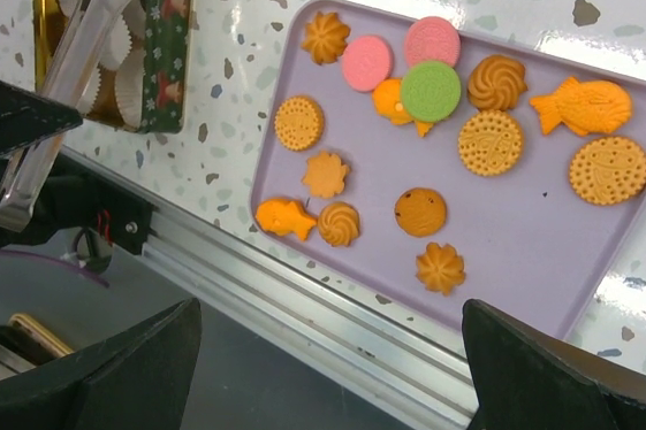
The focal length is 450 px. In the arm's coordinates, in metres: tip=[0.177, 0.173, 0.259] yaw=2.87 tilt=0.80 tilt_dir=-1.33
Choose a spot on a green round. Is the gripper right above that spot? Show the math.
Green round: at (432, 85)
Spot straight below the gripper: (473, 222)
Error right in the picture ≈ -0.030 m
Error up in the picture ≈ 0.104 m
Picture right, in the arm's axes = (cos(yaw), sin(yaw)) = (cos(2.87), sin(2.87)) = (-0.963, 0.268)
Picture up, in the arm's axes = (-sin(yaw), cos(yaw)) = (-0.268, -0.963)
Move = error right · picture right + error up · picture up = -0.030 · (-0.963, 0.268) + 0.104 · (-0.268, -0.963) = (0.001, -0.108) m
New position = tip + move = (0.177, 0.173) + (0.001, -0.108) = (0.178, 0.065) m
Distance to move = √(0.001² + (-0.108)²) = 0.108 m
Lined up (within 0.02 m)? 0.108 ≥ 0.02, so no
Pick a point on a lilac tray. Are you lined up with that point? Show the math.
Lilac tray: at (537, 246)
Spot straight below the gripper: (473, 222)
Error right in the picture ≈ 0.049 m
Error up in the picture ≈ -0.015 m
Picture right, in the arm's axes = (cos(yaw), sin(yaw)) = (cos(2.87), sin(2.87)) = (-0.963, 0.268)
Picture up, in the arm's axes = (-sin(yaw), cos(yaw)) = (-0.268, -0.963)
Move = error right · picture right + error up · picture up = 0.049 · (-0.963, 0.268) + (-0.015) · (-0.268, -0.963) = (-0.043, 0.028) m
New position = tip + move = (0.177, 0.173) + (-0.043, 0.028) = (0.134, 0.201) m
Distance to move = √((-0.043)² + 0.028²) = 0.051 m
Lined up (within 0.02 m)? 0.051 ≥ 0.02, so no
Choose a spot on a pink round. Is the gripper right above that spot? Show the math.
Pink round: at (367, 54)
Spot straight below the gripper: (473, 222)
Error right in the picture ≈ -0.088 m
Error up in the picture ≈ 0.133 m
Picture right, in the arm's axes = (cos(yaw), sin(yaw)) = (cos(2.87), sin(2.87)) = (-0.963, 0.268)
Picture up, in the arm's axes = (-sin(yaw), cos(yaw)) = (-0.268, -0.963)
Move = error right · picture right + error up · picture up = -0.088 · (-0.963, 0.268) + 0.133 · (-0.268, -0.963) = (0.049, -0.152) m
New position = tip + move = (0.177, 0.173) + (0.049, -0.152) = (0.226, 0.021) m
Distance to move = √(0.049² + (-0.152)²) = 0.160 m
Lined up (within 0.02 m)? 0.160 ≥ 0.02, so no
